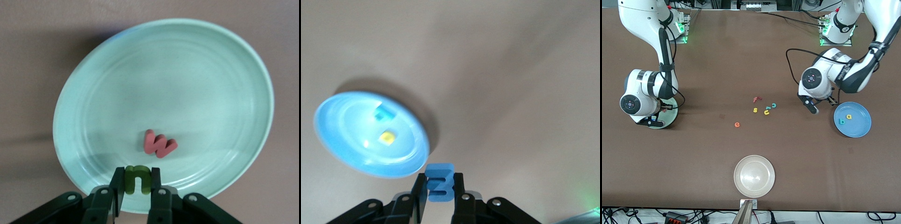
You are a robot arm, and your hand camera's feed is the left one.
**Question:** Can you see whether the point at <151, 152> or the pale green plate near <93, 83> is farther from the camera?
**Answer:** The point at <151, 152> is further away.

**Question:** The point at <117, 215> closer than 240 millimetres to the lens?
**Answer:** yes

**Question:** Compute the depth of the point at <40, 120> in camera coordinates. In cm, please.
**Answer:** Approximately 16.5 centimetres.

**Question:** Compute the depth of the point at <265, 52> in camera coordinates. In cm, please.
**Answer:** It's 16.9 centimetres away.

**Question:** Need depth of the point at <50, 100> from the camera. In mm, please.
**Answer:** About 159 millimetres from the camera.

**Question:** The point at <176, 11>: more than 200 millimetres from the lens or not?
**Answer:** no

